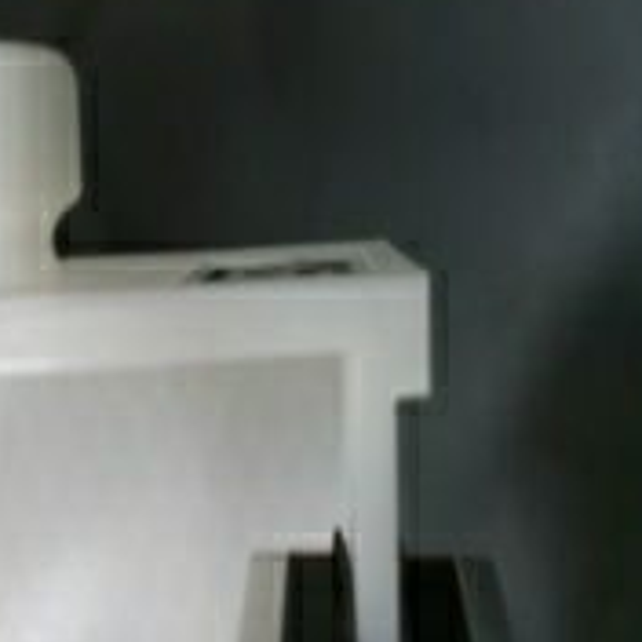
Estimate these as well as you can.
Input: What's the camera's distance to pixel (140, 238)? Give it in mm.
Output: 172 mm.
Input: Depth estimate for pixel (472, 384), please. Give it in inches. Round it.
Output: 7 in.
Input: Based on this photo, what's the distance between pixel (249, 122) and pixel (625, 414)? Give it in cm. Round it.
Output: 12 cm.
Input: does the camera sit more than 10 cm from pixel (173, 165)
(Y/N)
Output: Y.
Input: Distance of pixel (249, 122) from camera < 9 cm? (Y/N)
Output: N.
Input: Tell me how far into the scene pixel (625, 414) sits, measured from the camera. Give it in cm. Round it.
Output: 17 cm.
